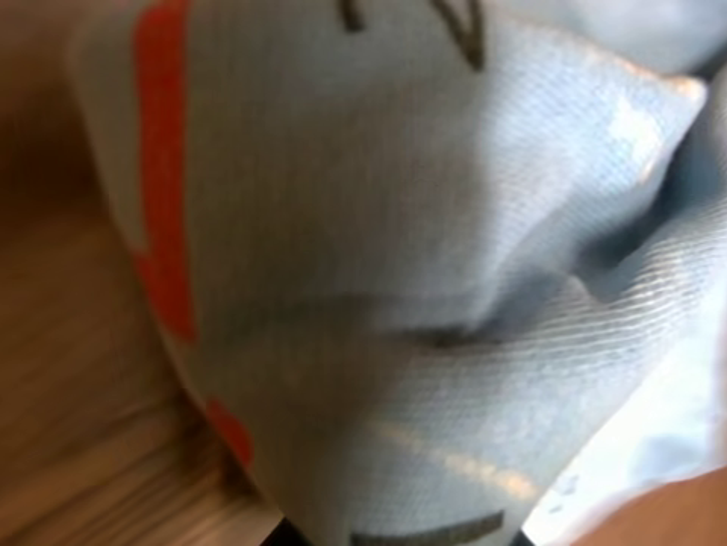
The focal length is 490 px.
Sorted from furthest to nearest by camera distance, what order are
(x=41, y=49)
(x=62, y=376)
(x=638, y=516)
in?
(x=638, y=516), (x=62, y=376), (x=41, y=49)

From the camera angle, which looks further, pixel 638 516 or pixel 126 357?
pixel 638 516

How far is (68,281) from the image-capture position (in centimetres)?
11.8

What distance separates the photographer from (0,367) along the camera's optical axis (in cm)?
12.0

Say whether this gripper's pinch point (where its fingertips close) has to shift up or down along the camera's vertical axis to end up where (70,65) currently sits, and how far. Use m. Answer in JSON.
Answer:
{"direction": "up", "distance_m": 0.076}

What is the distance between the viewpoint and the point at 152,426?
0.138 m

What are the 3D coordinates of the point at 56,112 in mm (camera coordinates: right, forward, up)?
(-63, 106, 33)

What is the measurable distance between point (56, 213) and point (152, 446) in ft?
0.221

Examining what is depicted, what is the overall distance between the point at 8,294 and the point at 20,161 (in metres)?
0.030

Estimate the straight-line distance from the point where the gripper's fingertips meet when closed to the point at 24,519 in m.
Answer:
0.107

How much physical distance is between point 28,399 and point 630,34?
0.198 meters

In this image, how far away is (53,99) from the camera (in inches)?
4.15

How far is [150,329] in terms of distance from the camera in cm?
12.9

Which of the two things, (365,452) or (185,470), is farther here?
(185,470)

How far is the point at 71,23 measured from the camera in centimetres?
10.2

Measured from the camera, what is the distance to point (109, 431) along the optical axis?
0.134 m

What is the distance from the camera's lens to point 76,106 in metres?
0.107

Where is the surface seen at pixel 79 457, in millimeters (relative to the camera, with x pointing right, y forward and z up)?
(-74, 133, -48)

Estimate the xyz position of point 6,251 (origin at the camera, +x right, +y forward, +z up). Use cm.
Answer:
(-7.7, 11.2, 0.5)

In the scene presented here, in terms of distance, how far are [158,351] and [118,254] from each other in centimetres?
2.7

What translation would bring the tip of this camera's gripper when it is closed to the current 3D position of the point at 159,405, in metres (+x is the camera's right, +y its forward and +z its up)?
(-0.061, 0.041, -0.002)

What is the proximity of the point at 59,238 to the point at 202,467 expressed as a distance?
0.075m

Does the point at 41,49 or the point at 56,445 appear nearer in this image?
the point at 41,49

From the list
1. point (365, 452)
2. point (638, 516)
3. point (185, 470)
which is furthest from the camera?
point (638, 516)

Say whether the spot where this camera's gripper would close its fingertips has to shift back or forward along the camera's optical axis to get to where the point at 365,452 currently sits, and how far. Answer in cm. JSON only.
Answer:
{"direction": "back", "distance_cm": 2.9}

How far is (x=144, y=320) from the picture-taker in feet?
0.418
